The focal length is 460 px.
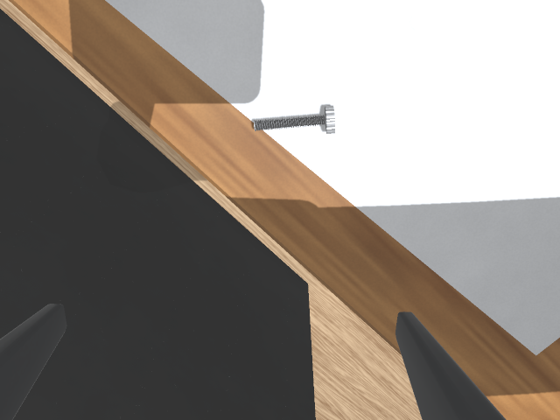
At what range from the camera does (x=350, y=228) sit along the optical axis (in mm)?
179

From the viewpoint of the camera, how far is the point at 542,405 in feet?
0.68

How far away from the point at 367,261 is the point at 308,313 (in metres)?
0.68

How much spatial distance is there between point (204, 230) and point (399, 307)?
59.9cm

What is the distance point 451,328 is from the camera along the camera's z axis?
19.4cm

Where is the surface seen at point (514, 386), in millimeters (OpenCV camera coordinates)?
(103, 78, 203)

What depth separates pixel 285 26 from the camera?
0.15m

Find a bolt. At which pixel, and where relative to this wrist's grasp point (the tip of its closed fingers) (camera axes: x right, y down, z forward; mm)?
[300,122], offset (19, -56, 48)

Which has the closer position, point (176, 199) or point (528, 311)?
point (528, 311)

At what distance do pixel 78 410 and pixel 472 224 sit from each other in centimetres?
34.0

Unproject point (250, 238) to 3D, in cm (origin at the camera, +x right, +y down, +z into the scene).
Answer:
(-5.7, 5.5, 89.0)

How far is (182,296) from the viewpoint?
58.5 cm

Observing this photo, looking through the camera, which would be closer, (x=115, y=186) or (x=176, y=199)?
(x=115, y=186)

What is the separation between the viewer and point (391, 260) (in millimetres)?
183

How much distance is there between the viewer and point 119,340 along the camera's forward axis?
1.484ft

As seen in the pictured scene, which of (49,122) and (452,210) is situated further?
(49,122)

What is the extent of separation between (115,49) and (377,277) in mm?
129

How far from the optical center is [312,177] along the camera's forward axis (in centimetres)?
17.2
